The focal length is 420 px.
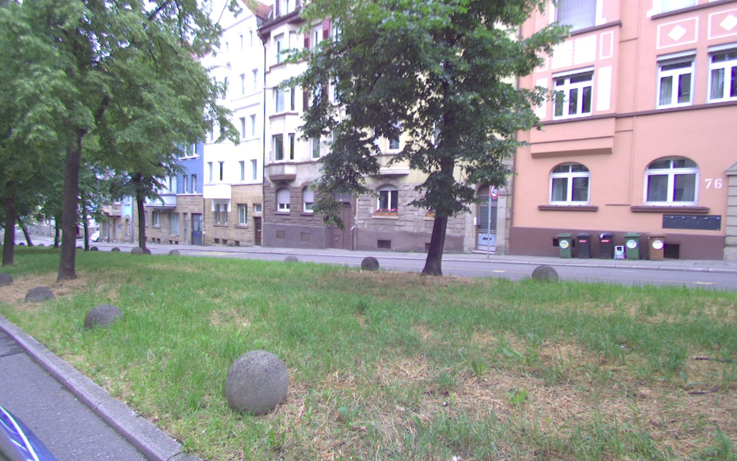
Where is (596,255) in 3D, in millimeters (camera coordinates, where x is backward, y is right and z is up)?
(-14230, 7573, -821)

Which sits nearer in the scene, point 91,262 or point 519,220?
point 91,262

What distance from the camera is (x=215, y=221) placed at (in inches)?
1289

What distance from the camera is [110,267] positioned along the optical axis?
26.7ft

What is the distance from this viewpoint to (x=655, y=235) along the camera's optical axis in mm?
14542

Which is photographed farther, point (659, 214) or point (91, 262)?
point (659, 214)

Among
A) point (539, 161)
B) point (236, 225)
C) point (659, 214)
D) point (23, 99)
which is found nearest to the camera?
point (23, 99)

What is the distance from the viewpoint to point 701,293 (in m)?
5.09

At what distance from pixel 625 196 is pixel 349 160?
37.1 ft

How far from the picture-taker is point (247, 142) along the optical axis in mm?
29792

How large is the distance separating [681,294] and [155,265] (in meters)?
8.57

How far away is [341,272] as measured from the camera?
7231 millimetres

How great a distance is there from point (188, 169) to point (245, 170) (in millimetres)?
7929

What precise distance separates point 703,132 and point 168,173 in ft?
125

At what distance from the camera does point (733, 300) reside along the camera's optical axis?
4512mm

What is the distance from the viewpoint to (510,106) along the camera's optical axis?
7334 mm

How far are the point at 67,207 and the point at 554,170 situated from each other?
24.1 metres

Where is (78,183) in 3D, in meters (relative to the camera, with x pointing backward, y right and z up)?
(-24.63, -17.51, 2.74)

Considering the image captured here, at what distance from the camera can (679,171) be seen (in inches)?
693

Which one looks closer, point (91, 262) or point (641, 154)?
point (91, 262)

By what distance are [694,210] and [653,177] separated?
1690 millimetres

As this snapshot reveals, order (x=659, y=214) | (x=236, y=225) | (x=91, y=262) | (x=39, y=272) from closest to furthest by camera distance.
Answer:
(x=39, y=272)
(x=91, y=262)
(x=659, y=214)
(x=236, y=225)

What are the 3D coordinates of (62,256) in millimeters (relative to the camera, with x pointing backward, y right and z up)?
(-11071, -8319, -680)
